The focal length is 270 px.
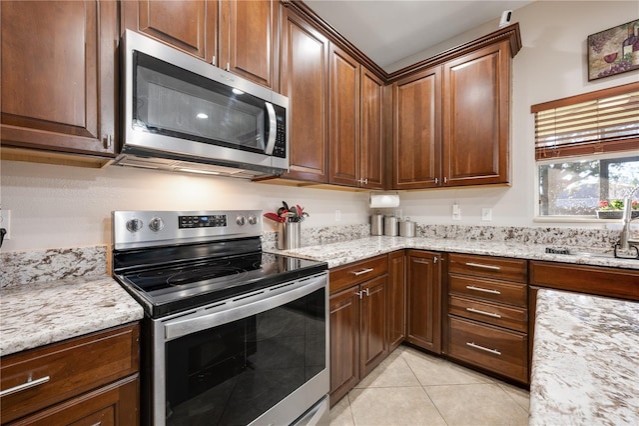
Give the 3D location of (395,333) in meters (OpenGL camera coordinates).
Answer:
(0.62, -0.97, -2.16)

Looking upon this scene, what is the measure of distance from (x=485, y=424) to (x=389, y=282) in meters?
0.95

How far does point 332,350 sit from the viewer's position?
1.57m

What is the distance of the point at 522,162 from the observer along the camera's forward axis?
224cm

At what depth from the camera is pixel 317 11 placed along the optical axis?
2.25 meters

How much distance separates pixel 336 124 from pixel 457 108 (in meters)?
1.09

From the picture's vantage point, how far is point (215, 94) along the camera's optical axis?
1298 mm

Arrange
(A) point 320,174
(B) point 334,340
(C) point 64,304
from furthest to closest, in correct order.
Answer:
(A) point 320,174, (B) point 334,340, (C) point 64,304

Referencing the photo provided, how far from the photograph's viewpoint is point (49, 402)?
0.71 metres

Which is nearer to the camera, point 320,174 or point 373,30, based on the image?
point 320,174

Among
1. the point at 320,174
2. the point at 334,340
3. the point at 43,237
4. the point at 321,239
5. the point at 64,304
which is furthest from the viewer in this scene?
the point at 321,239

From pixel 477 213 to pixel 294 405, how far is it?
2.16 meters

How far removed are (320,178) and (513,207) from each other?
5.53 ft

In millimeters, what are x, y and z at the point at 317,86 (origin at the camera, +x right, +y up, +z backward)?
(-18, 889, -1889)

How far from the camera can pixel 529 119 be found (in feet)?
7.25

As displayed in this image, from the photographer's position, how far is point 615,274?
1481 mm

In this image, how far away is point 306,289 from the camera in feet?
4.36

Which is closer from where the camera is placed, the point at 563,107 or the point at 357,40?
the point at 563,107

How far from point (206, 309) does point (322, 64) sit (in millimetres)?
1775

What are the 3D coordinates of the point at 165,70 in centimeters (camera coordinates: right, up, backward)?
(-65, 60, -114)

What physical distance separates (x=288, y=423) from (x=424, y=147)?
2273mm

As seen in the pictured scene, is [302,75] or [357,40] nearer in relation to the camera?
[302,75]

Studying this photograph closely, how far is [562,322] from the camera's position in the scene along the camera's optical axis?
65cm
